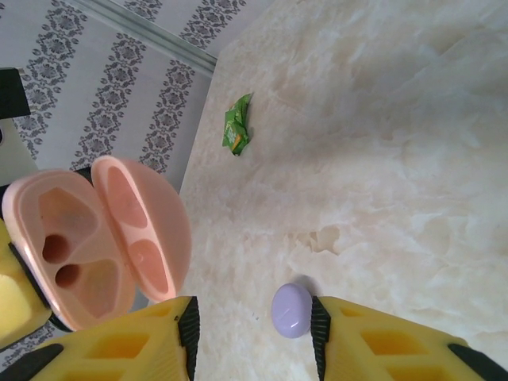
the lid measured width (cm) = 2.3
approx. length of the lid (cm) = 4.1
the purple case depth value (cm) = 28.1
